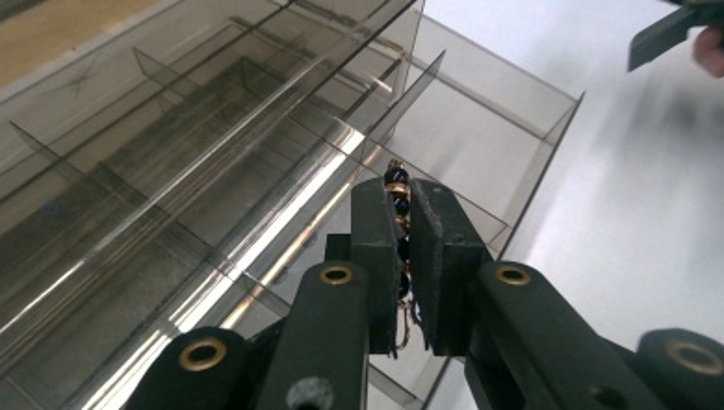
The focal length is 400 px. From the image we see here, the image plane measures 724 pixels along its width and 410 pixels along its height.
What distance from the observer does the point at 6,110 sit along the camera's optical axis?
0.188m

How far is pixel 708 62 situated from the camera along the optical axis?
0.823 feet

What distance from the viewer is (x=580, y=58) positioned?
0.346 metres

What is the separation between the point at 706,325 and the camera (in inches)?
8.94

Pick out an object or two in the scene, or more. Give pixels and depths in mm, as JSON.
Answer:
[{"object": "divided cells", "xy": [193, 216], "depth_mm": 128}]

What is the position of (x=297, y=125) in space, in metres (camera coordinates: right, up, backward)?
(-0.025, 0.031, -0.159)

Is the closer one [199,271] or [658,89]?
[199,271]

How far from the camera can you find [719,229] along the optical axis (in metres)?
0.264

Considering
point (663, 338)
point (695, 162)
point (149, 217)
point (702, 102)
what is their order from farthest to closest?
1. point (702, 102)
2. point (695, 162)
3. point (149, 217)
4. point (663, 338)

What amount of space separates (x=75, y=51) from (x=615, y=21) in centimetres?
47.5

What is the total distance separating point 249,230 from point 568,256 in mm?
188

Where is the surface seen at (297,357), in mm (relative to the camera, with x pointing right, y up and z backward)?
(-9, -21, -54)

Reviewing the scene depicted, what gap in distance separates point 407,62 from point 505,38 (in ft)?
0.588

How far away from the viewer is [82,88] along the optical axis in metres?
0.210

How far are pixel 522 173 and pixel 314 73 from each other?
0.177 meters

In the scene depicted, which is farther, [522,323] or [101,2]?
[101,2]

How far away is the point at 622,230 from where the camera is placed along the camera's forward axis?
0.840ft

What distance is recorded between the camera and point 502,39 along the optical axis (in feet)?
1.148
